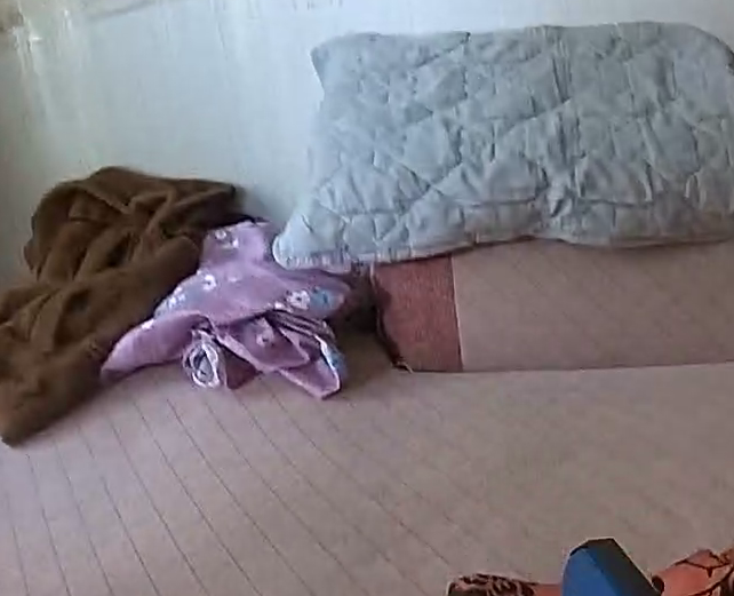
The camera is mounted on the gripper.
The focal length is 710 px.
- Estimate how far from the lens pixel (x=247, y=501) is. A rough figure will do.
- 24in.
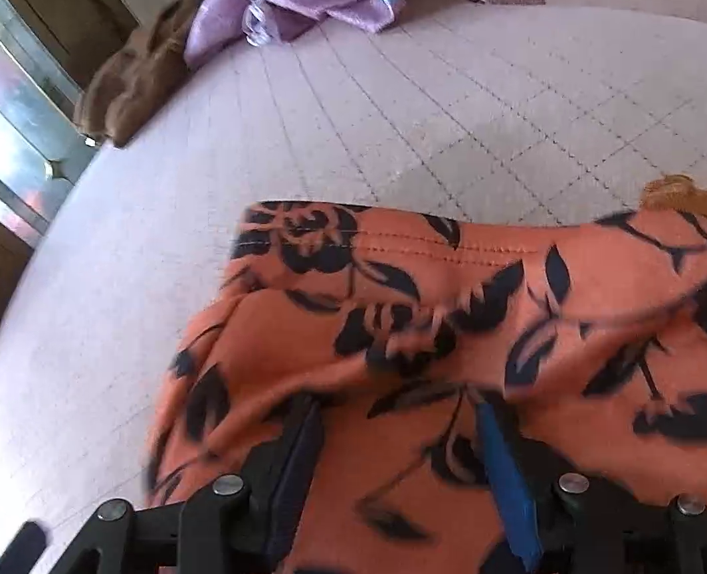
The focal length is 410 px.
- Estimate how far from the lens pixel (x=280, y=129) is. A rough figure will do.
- 12in.
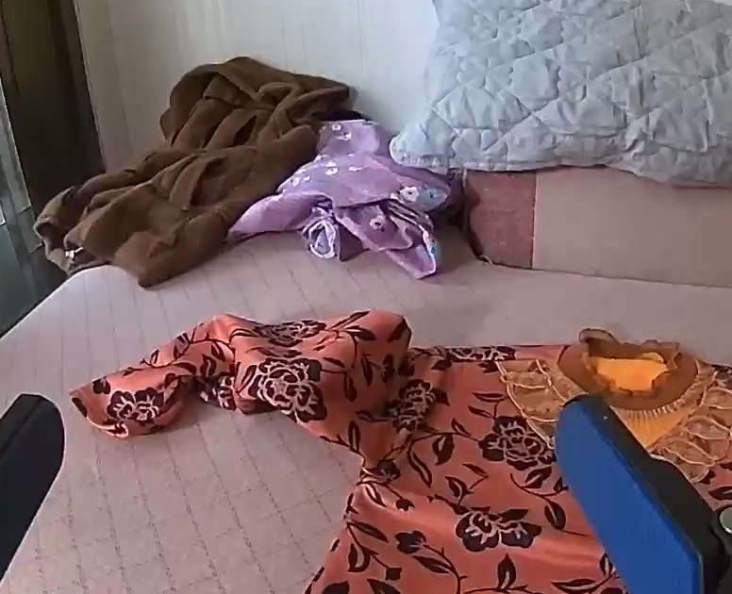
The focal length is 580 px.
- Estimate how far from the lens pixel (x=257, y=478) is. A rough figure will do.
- 19in.
